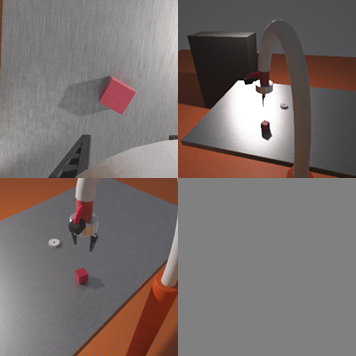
the spot at pixel x=19, y=0 depth value (cm) = 23.6
depth to the cube seen at x=116, y=95 (cm) = 21.8
sensor-to-spot at pixel x=119, y=78 distance (cm) = 24.8
closest to lens, the spot at pixel x=145, y=12 or the spot at pixel x=25, y=143 = spot at pixel x=145, y=12
the spot at pixel x=77, y=119 depth (cm) = 26.4
the spot at pixel x=30, y=46 z distance from camera (cm) = 24.7
the spot at pixel x=30, y=94 distance from lens (cm) = 26.0
